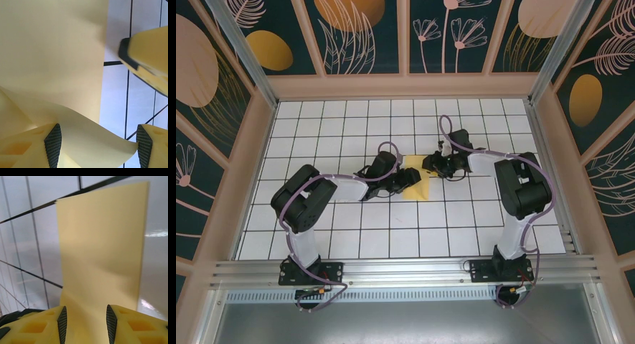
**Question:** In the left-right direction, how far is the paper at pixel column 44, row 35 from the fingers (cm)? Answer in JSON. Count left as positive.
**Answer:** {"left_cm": 3.4}

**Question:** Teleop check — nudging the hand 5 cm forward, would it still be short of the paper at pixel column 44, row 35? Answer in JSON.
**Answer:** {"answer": false}

